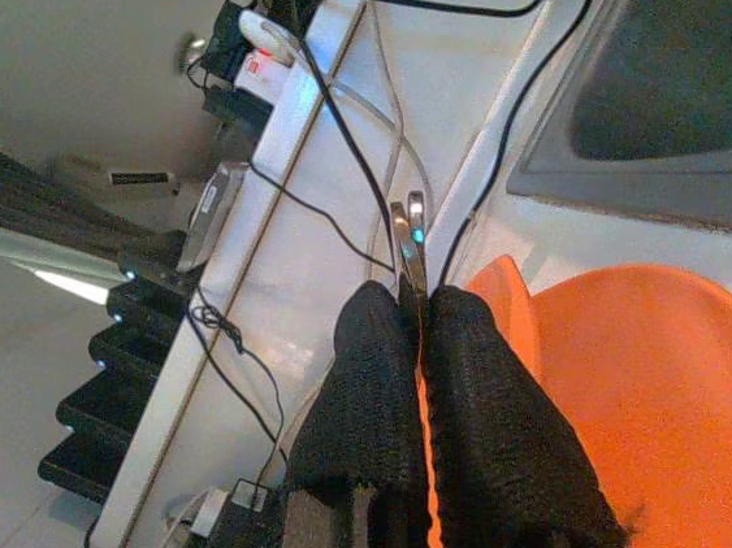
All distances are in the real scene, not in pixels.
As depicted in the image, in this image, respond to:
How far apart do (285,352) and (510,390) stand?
0.552m

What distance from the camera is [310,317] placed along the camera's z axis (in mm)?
594

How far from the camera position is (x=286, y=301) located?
591 millimetres

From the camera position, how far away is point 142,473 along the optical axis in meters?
0.624

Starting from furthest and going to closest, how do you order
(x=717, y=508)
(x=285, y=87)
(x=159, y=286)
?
1. (x=159, y=286)
2. (x=285, y=87)
3. (x=717, y=508)

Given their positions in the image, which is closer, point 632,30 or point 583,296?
point 583,296

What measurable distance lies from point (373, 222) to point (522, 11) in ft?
0.808

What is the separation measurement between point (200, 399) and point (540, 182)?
449mm

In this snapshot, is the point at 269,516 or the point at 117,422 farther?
the point at 117,422

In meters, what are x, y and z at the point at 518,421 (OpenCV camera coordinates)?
(0.019, 0.018, 0.064)

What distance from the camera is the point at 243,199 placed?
21.85 inches

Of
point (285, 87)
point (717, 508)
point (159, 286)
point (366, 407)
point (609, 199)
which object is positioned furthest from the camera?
point (159, 286)

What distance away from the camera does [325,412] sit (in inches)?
2.70

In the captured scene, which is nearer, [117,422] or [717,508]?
[717,508]

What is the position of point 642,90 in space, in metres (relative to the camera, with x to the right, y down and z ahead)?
(0.237, -0.158, 0.444)

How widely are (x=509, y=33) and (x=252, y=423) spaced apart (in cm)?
52.0

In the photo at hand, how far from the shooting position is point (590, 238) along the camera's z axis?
0.961ft

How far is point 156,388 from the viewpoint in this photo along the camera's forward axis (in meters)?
0.602

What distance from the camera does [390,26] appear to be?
532 millimetres

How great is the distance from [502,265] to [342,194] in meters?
0.378

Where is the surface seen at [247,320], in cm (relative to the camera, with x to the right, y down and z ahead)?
(-13.5, 5.3, 59.8)

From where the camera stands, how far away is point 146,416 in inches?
24.04

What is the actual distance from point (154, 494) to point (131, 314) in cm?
22.6
